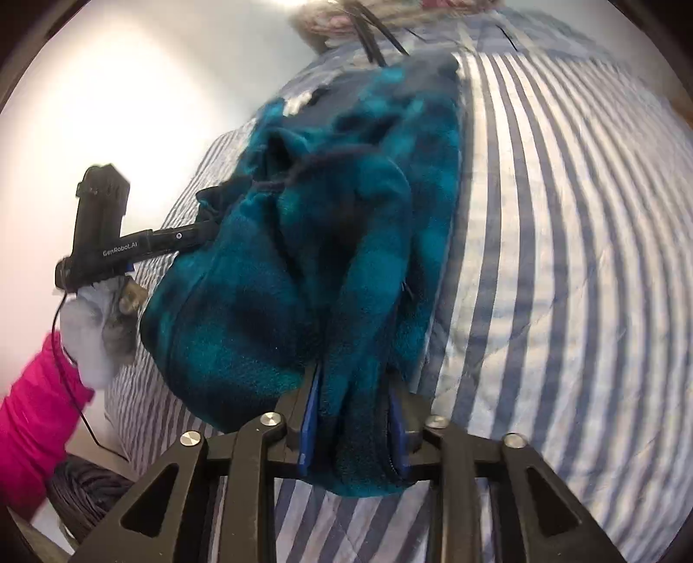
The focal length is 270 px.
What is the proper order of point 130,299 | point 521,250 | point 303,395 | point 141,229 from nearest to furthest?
point 303,395 → point 521,250 → point 130,299 → point 141,229

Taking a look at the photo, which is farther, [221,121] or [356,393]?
[221,121]

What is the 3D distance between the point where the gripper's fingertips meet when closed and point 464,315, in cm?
7.2

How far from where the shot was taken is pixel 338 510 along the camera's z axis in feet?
0.415

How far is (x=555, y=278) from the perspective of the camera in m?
0.118

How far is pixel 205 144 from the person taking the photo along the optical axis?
23.36 inches

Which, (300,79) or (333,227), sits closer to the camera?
(333,227)

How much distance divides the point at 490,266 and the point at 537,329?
0.047m

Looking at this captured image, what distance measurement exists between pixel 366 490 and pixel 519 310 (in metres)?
0.115

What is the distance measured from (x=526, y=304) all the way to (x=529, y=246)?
0.039m

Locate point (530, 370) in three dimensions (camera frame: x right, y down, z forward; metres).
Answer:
(0.093, 0.034, 0.108)

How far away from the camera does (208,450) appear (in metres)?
0.067

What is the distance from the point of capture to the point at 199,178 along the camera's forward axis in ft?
1.793

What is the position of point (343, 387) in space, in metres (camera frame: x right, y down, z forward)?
(0.000, 0.033, 0.100)

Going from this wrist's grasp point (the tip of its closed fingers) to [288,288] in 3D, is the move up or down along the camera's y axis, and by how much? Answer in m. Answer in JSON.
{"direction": "up", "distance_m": 0.043}

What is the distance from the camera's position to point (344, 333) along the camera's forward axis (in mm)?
106

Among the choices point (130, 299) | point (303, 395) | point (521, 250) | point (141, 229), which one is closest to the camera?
point (303, 395)

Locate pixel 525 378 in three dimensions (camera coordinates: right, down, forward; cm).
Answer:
(9.0, 3.8, 10.8)

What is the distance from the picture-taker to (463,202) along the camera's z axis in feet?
0.553

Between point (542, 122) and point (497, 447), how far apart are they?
0.285m

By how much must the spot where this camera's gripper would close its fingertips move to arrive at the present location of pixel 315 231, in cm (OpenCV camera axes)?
(-1.6, -7.3, 0.9)

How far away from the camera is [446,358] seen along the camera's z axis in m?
0.135

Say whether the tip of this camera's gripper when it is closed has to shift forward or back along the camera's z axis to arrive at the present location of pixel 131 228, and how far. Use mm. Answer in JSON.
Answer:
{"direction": "forward", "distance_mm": 358}

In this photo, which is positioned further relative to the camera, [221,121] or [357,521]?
[221,121]

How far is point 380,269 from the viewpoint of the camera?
10.9 centimetres

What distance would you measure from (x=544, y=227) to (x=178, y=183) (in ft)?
2.487
